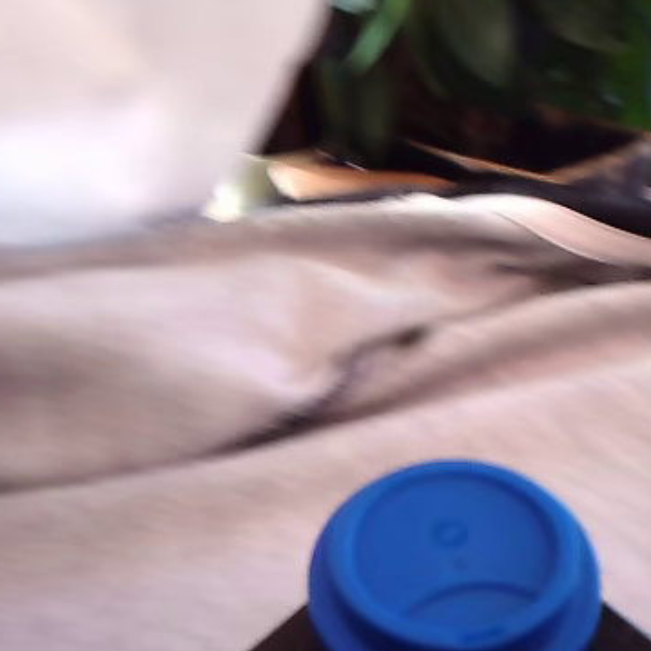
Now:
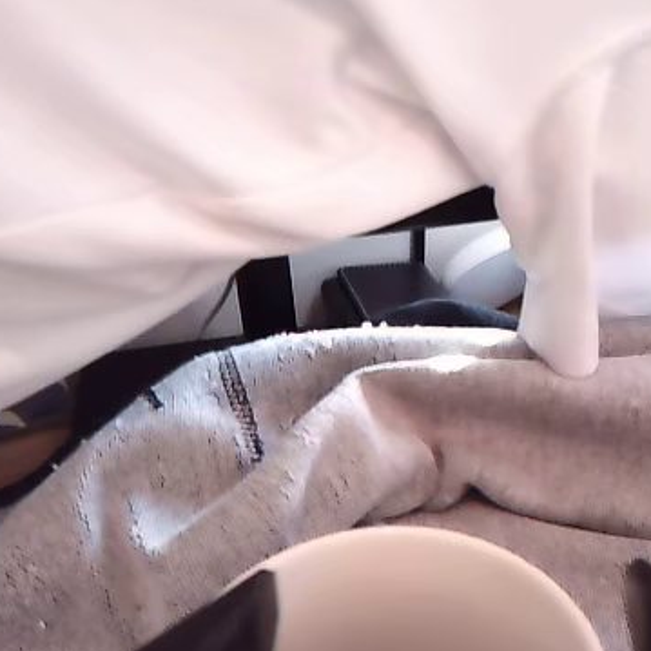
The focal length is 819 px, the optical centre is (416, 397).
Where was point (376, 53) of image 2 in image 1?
out of view
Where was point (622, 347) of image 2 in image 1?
out of view
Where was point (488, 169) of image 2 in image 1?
out of view
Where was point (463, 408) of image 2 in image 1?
out of view
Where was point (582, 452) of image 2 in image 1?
out of view
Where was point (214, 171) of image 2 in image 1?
out of view
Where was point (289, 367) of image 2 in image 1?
out of view
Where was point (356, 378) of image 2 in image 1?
out of view
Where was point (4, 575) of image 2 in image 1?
out of view
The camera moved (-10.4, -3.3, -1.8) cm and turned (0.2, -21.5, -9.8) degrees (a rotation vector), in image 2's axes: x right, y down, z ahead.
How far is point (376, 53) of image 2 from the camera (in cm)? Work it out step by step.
In image 1: out of view, so can't triangulate
Depth by eye ~ 22.6 cm
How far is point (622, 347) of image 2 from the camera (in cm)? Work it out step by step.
In image 1: out of view, so can't triangulate
Depth by eye ~ 32.4 cm
